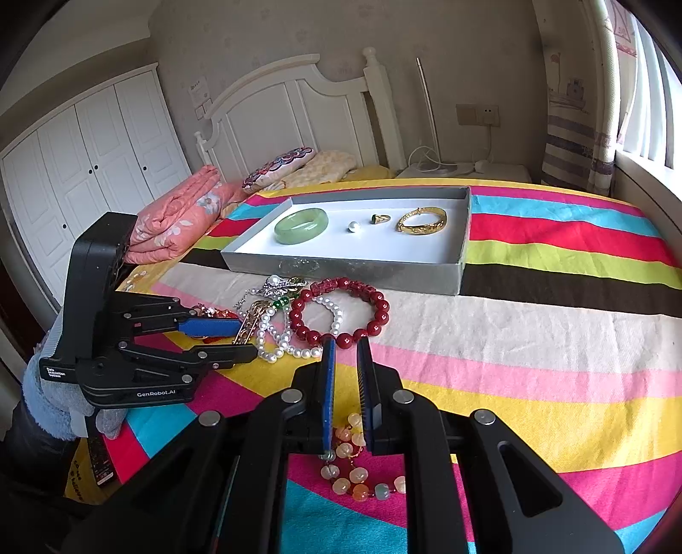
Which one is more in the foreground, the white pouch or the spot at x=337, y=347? No white pouch in view, so I can't say.
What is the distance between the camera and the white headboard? 1.114 m
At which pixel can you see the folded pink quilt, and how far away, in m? x=179, y=217, 1.008 m
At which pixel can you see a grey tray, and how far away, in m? x=341, y=269, 0.236 m
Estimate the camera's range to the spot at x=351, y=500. 0.104 m
